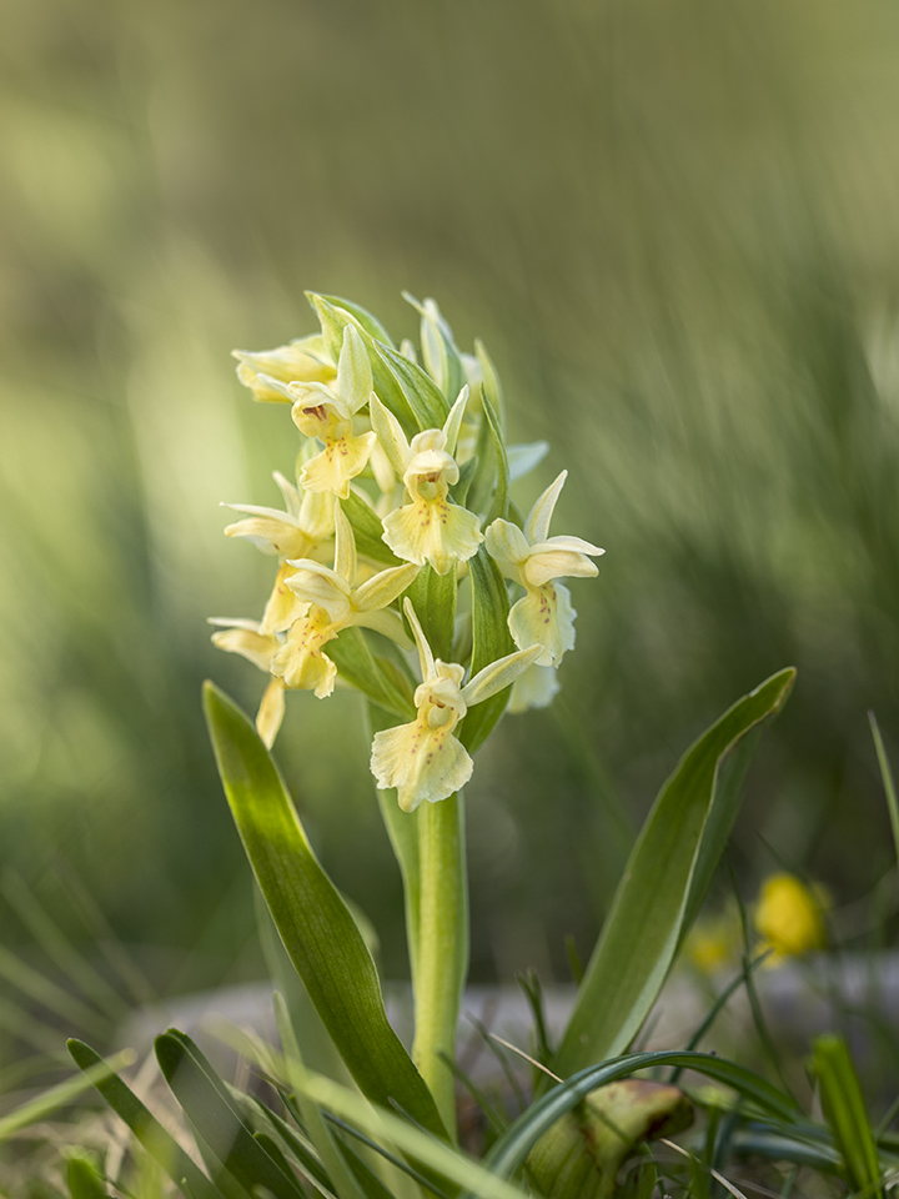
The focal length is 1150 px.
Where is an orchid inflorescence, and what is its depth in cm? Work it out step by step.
Location: (402, 546)
Edges: (357, 306), (451, 793)
Size in pixels = √((451 - 357)² + (793 - 306)²) = 496 px
Actual size ≈ 5.4 cm
Distance = focal length · actual size / size in pixels = 1150 · 5.4 / 496 = 12.5 cm
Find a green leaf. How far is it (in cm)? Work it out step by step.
Location: (312, 919)
Edges: (207, 683), (436, 1133)
Size in pixels = √((436 - 207)² + (1133 - 683)²) = 505 px
Actual size ≈ 5.2 cm
Distance = focal length · actual size / size in pixels = 1150 · 5.2 / 505 = 11.8 cm
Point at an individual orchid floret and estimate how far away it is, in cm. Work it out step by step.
Location: (436, 723)
Edges: (398, 798), (518, 651)
Size in pixels = √((518 - 398)² + (798 - 651)²) = 190 px
Actual size ≈ 2.0 cm
Distance = focal length · actual size / size in pixels = 1150 · 2.0 / 190 = 12.1 cm
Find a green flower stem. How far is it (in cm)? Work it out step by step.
Location: (442, 947)
Edges: (445, 799), (450, 1134)
Size in pixels = √((450 - 445)² + (1134 - 799)²) = 335 px
Actual size ≈ 3.8 cm
Distance = focal length · actual size / size in pixels = 1150 · 3.8 / 335 = 13.0 cm
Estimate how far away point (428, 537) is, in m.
0.118
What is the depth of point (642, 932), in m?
0.129
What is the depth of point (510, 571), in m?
0.126
